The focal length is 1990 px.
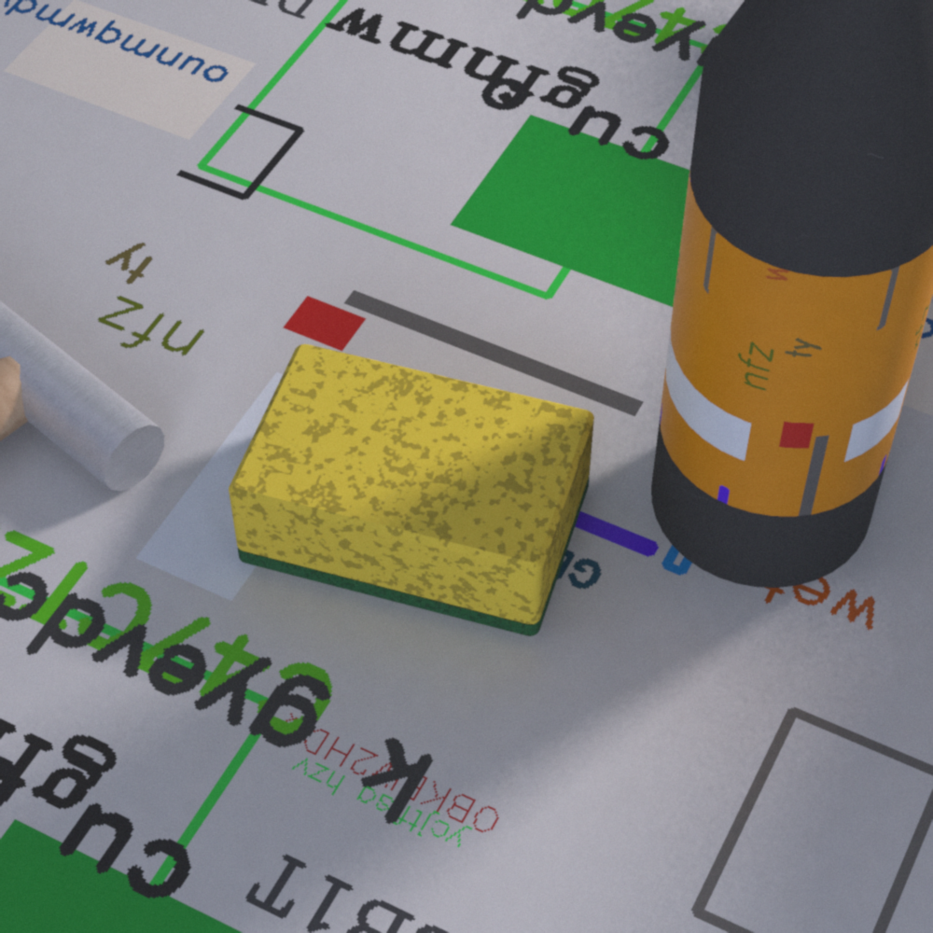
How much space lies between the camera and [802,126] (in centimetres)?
51.5

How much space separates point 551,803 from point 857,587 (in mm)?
132

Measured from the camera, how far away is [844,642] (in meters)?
0.651

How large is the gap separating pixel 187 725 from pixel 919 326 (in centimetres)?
25.8

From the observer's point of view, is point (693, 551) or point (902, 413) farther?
point (902, 413)

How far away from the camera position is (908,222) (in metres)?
0.536

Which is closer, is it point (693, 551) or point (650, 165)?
point (693, 551)

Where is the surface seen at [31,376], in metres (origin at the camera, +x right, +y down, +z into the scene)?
(-0.151, -0.031, 0.688)

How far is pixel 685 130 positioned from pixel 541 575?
0.253 metres

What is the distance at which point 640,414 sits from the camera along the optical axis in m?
0.711

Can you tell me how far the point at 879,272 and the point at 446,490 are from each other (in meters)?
0.163

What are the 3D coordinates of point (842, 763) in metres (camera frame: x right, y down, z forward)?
(0.118, 0.093, 0.624)

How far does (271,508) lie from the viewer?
639mm

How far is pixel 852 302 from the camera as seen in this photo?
555mm

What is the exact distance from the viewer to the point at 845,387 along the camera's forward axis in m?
0.585

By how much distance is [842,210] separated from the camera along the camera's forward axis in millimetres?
527

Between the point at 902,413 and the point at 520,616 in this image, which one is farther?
the point at 902,413
